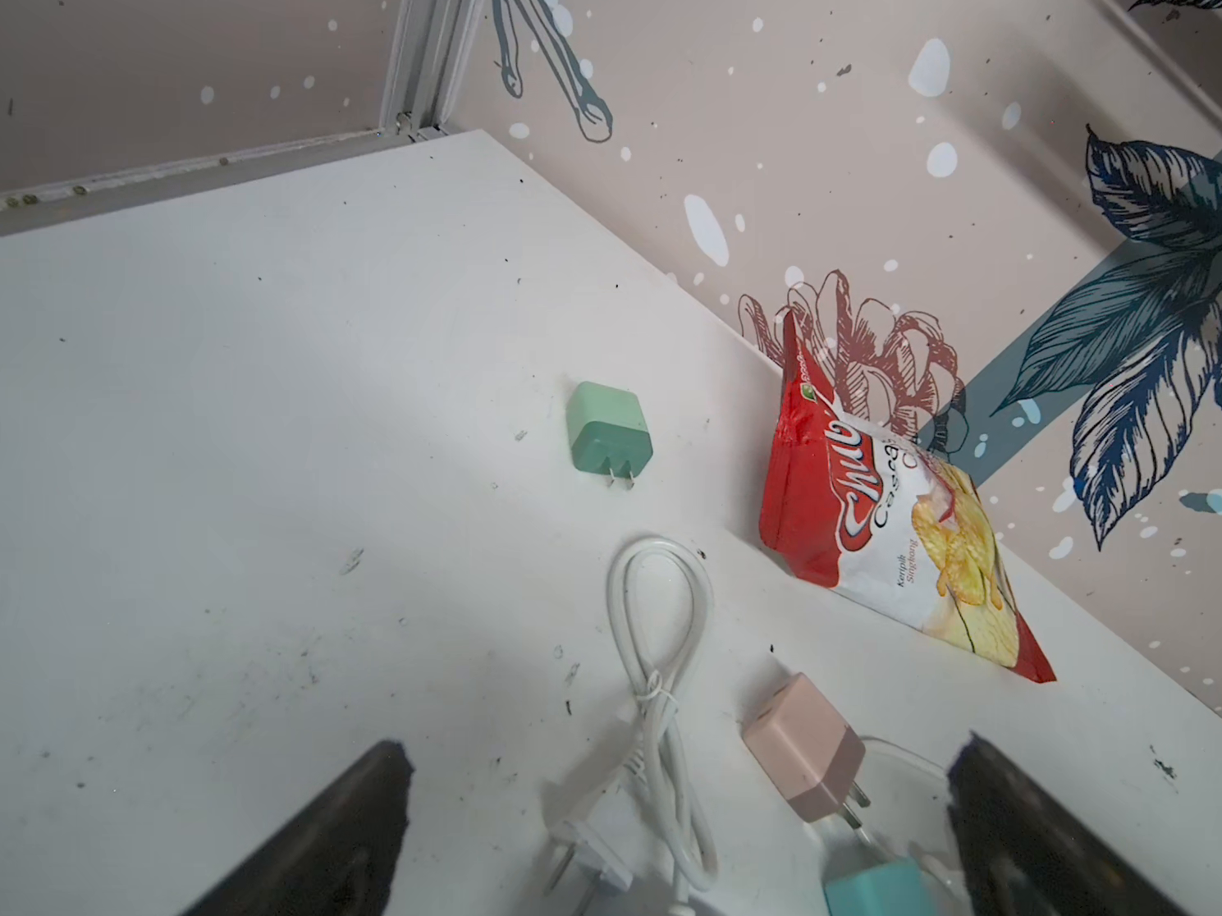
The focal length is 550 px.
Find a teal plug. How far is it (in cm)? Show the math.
Location: (611, 443)
Edge pixels: (599, 473), (619, 389)
Span in the image = sqrt((619 - 599)^2 + (473 - 389)^2) = 86 px
Physical span ≈ 4.9 cm
Distance = focal length * physical span / span in the image = 550 * 4.9 / 86 = 31.3 cm
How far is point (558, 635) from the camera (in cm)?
24.8
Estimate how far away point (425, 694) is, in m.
0.21
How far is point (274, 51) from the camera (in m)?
0.37
